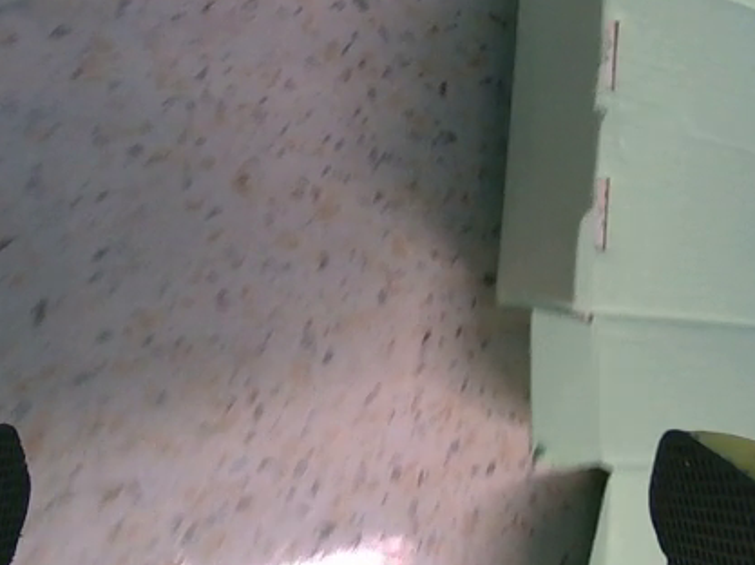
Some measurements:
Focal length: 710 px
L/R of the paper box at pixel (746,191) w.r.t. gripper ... right
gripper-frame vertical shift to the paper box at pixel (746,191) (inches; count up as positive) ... -0.9
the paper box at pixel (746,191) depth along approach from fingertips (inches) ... 5.3
